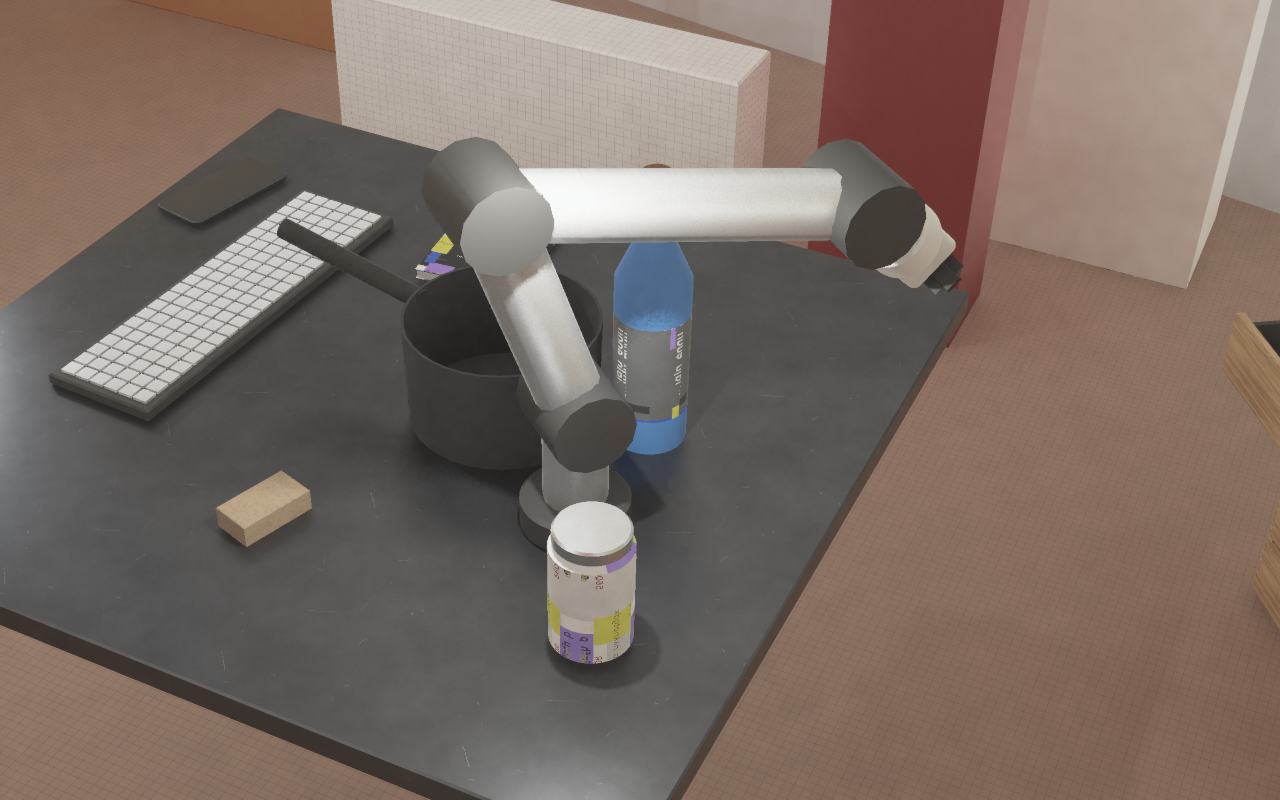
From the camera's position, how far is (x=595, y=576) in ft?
4.818

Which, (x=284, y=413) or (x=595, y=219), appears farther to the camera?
(x=284, y=413)

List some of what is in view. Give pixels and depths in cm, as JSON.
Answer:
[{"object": "jar", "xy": [591, 582], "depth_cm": 147.3}, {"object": "bottle", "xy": [653, 341], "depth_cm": 168.6}]

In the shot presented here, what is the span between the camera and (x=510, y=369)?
6.137ft

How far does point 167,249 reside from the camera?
2046 millimetres

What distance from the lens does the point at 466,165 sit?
1414mm

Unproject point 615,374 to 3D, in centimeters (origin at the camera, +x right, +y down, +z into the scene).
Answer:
(-2.4, -2.5, 173.7)

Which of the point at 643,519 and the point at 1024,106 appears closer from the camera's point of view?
the point at 643,519

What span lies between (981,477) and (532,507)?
150.4 cm

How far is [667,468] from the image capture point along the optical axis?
1.753 meters

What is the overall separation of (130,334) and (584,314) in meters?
0.489

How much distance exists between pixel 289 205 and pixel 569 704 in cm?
84.9

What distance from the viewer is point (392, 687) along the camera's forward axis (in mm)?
1510

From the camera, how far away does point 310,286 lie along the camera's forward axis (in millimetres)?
1978

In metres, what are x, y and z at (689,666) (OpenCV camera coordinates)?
(0.043, 0.231, 1.539)

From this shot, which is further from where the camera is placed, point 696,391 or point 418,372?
point 696,391

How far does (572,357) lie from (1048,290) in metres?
2.109

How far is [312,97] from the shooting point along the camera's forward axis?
13.139 feet
